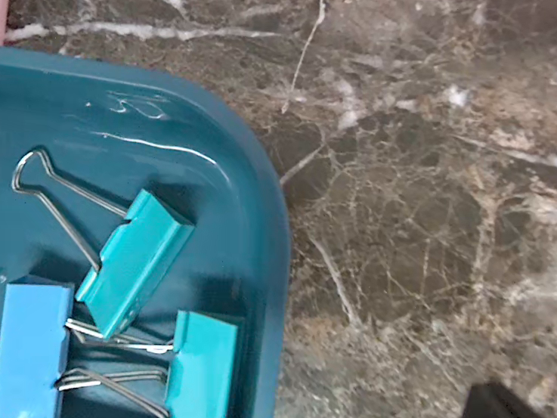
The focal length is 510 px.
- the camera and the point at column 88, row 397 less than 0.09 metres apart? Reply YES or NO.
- NO
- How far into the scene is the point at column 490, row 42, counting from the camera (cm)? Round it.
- Depth: 21 centimetres.
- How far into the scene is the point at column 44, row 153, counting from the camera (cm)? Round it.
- Depth: 21 centimetres.
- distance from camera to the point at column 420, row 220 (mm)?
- The point at column 420, row 220 sits about 217 millimetres away.
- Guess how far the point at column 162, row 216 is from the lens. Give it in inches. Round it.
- Estimated at 8 inches.
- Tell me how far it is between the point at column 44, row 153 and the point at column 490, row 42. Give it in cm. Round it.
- I get 19 centimetres.
